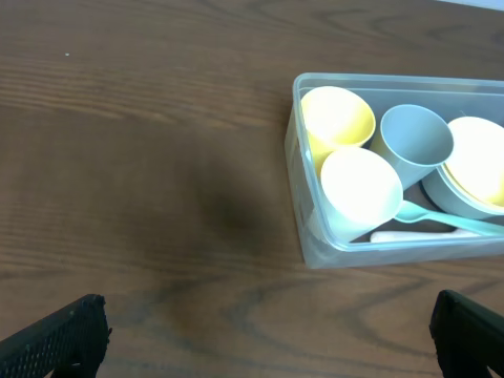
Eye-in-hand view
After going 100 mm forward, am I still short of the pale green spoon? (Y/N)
Y
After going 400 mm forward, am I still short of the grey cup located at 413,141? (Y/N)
N
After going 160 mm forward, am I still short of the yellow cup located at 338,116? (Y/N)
Y
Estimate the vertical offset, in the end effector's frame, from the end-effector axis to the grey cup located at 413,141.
Down 43 mm
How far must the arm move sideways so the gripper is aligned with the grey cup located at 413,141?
Right 163 mm
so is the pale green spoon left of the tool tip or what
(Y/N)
N
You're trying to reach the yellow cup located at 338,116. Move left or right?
Right
